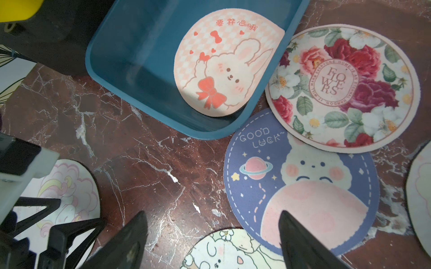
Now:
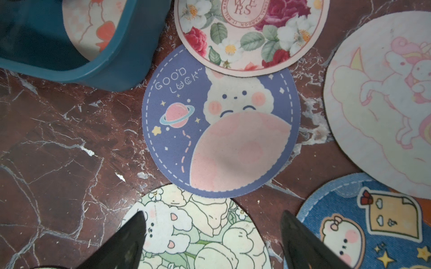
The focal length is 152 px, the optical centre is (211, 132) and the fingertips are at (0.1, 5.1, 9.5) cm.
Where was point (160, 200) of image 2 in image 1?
[230, 241]
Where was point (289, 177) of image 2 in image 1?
[360, 258]
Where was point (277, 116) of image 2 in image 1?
[354, 194]
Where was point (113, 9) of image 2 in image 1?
[215, 68]
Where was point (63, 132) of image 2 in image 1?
[156, 156]
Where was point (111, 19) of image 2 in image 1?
[212, 76]
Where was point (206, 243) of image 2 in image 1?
out of view
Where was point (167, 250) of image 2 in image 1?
out of view
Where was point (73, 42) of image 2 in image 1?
[178, 87]
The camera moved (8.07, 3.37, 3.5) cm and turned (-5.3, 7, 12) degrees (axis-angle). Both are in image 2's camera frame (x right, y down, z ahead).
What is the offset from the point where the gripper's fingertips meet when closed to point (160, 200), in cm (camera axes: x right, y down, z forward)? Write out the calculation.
Same point in image 1: (230, 241)
Lens distortion: small
With the camera's turn undone = (230, 241) rotated by (5.3, -7, -12) degrees = (230, 216)
Shift in x = 230 - 160 = 70 px
Pixels from centre = 230 - 211 = 19 px
Depth = (focal length · move right - pixels from centre · move ahead) / shift = (152 · 8.07 - 19 · 3.5) / 70 = (1226.64 - 66.5) / 70 = 1160.14 / 70 = 16.6 cm
Right of the camera ≈ -5.5 cm
Down from the camera ≈ 7.0 cm
Offset = (right, down, depth) - fingertips = (-5.5, 7.0, 16.6) - (0.1, 5.1, 9.5) = (-5.6, 1.9, 7.1) cm
Between the fingers? no
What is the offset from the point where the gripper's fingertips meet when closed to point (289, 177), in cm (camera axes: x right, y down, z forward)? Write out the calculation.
Same point in image 1: (360, 258)
Lens distortion: small
With the camera's turn undone = (360, 258) rotated by (5.3, -7, -12) degrees = (338, 199)
Shift in x = 338 - 289 = 49 px
Pixels from centre = 338 - 211 = 127 px
Depth = (focal length · move right - pixels from centre · move ahead) / shift = (152 · 8.07 - 127 · 3.5) / 49 = (1226.64 - 444.5) / 49 = 782.14 / 49 = 16.0 cm
Right of the camera ≈ 8.2 cm
Down from the camera ≈ 4.5 cm
Offset = (right, down, depth) - fingertips = (8.2, 4.5, 16.0) - (0.1, 5.1, 9.5) = (8.1, -0.6, 6.5) cm
Between the fingers? no
